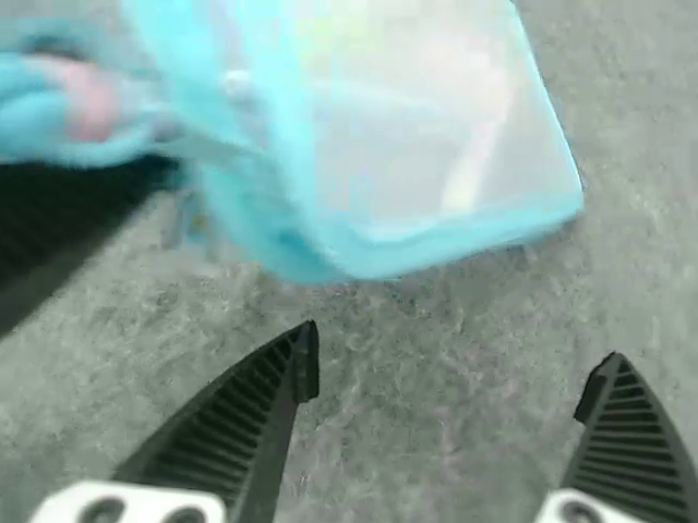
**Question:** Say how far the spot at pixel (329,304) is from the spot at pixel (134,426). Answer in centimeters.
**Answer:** approx. 9.7 centimetres

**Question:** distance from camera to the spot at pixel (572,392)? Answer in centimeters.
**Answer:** approx. 22.7 centimetres

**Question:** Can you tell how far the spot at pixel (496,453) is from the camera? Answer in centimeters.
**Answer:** approx. 21.7 centimetres

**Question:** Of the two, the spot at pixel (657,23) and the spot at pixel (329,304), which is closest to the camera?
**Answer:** the spot at pixel (329,304)

